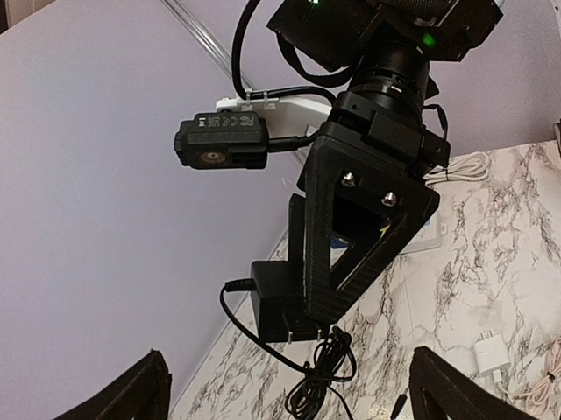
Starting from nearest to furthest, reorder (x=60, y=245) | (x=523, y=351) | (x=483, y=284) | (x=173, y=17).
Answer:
1. (x=523, y=351)
2. (x=483, y=284)
3. (x=60, y=245)
4. (x=173, y=17)

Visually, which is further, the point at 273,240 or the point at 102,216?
the point at 273,240

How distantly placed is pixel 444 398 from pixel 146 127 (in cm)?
74.8

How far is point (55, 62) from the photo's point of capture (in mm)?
489

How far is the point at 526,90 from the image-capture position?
0.432m

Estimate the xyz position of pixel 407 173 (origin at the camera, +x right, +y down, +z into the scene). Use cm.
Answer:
(5.7, -2.0, 13.0)

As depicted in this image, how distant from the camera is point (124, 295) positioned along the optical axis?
585mm

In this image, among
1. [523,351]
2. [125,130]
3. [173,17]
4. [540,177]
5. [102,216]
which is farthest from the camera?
[173,17]

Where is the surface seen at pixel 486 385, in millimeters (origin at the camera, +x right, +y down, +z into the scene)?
(250, 211, 268)

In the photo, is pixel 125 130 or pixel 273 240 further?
pixel 273 240

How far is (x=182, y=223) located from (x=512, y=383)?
0.715 m

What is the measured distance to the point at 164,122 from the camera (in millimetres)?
676

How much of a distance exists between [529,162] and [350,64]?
51.1cm

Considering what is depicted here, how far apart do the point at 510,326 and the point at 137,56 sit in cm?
94.7

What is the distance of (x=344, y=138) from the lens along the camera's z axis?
5.05 inches

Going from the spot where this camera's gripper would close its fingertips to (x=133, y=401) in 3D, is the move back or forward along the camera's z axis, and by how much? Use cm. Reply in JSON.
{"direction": "back", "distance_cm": 2.6}

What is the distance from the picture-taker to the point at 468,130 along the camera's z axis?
58.3 centimetres

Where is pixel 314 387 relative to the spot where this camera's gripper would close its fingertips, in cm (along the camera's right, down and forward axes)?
(1.5, 4.3, 5.3)

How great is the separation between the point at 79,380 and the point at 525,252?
0.900m

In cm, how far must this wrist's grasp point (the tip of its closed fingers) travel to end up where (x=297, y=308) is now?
3.8

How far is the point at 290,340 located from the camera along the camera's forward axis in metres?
0.130

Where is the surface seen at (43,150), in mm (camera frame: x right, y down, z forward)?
(-530, -144, 486)

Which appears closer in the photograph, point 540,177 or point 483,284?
point 483,284

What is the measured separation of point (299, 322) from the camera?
5.11 inches

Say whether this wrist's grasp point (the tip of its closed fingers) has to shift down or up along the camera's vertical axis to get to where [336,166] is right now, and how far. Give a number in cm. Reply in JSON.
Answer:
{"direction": "up", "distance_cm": 7.5}

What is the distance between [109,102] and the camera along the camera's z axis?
0.586 metres

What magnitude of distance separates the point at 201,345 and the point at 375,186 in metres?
0.703
